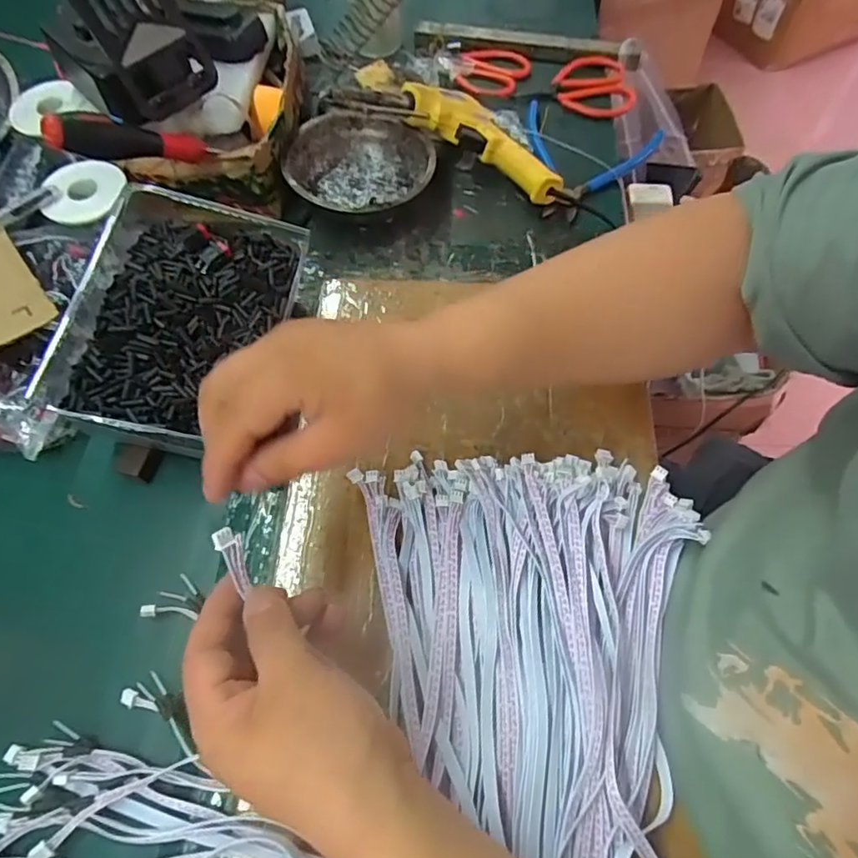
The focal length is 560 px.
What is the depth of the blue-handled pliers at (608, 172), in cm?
51.9
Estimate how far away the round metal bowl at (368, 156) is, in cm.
50.6
